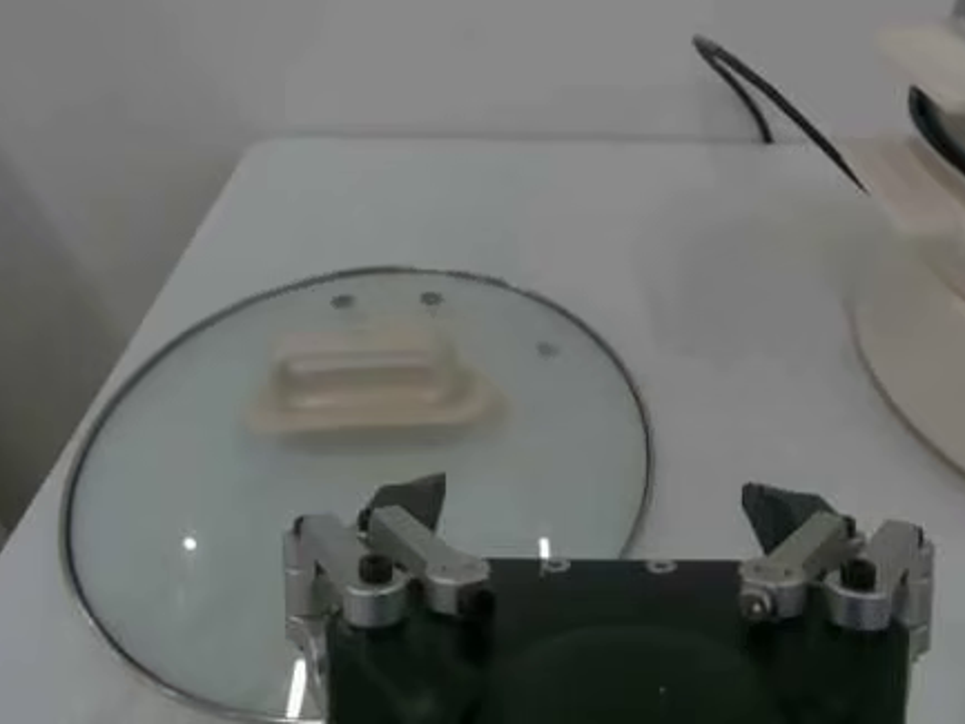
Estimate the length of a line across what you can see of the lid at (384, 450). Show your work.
Physical size ≈ 28.0 cm
Edges: (80, 600), (602, 343)
Size in the image = √((602 − 80)² + (600 − 343)²) = 582 px
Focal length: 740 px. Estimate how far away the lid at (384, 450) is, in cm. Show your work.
Distance from the camera = focal length × physical size / size in the image = 740 × 28.0 / 582 = 35.6 cm
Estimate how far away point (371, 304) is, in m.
0.450
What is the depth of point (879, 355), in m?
0.419
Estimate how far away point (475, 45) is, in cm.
59.4
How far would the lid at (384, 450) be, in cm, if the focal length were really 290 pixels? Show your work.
Distance from the camera = focal length × physical size / size in the image = 290 × 28.0 / 582 = 14.0 cm
